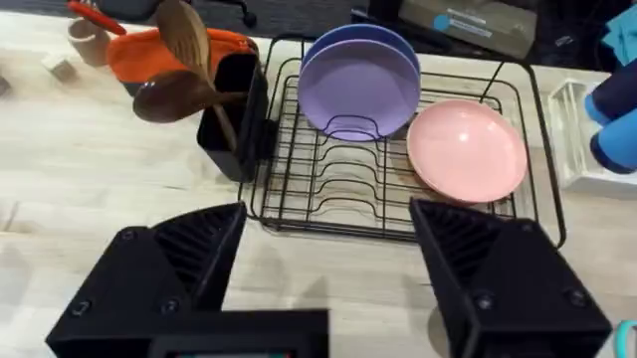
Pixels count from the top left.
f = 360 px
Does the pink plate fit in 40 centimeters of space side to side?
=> Yes.
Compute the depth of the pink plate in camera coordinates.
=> 56.5 centimeters.
